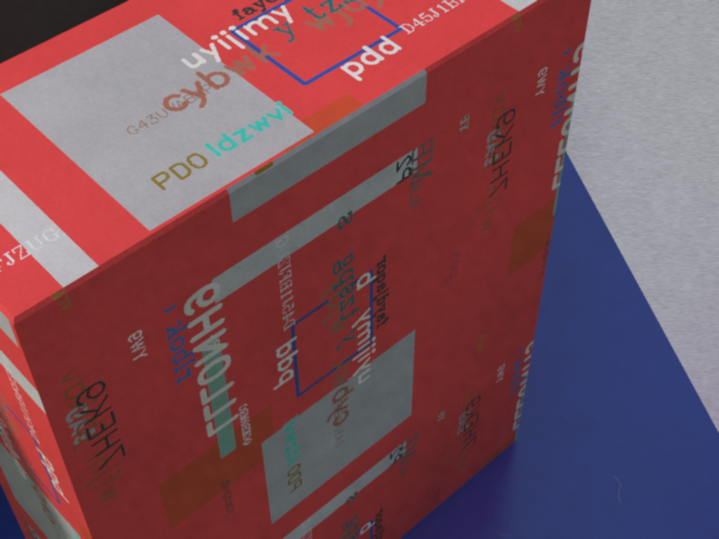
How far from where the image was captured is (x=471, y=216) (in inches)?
11.62

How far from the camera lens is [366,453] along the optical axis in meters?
0.33

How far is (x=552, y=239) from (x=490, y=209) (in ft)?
0.61

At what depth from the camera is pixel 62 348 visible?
213mm

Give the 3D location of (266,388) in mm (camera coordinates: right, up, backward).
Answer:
(-22, -28, -273)

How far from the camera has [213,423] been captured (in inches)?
10.43

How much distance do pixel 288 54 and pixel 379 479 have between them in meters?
0.15

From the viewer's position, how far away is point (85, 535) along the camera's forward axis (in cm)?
26.2

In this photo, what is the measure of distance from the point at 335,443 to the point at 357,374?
25 millimetres

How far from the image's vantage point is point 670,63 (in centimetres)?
202.6

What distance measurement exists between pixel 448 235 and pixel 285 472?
0.07 metres

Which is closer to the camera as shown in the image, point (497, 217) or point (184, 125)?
point (184, 125)

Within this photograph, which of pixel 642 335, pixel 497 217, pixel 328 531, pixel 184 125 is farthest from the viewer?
pixel 642 335

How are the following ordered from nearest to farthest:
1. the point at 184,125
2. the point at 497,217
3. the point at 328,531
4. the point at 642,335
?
the point at 184,125, the point at 497,217, the point at 328,531, the point at 642,335

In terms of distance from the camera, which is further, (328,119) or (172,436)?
(172,436)

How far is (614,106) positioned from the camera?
6.405ft

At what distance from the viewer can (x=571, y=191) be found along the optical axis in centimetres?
50.0

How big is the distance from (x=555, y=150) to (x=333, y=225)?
0.08 m

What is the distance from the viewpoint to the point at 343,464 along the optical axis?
326mm

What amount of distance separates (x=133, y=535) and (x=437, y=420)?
0.12 meters

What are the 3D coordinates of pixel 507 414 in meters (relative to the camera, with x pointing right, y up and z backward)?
(0.050, -0.049, -0.395)

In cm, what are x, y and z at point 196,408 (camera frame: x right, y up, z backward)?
(-3.6, -3.1, -25.6)

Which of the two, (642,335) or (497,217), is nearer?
(497,217)
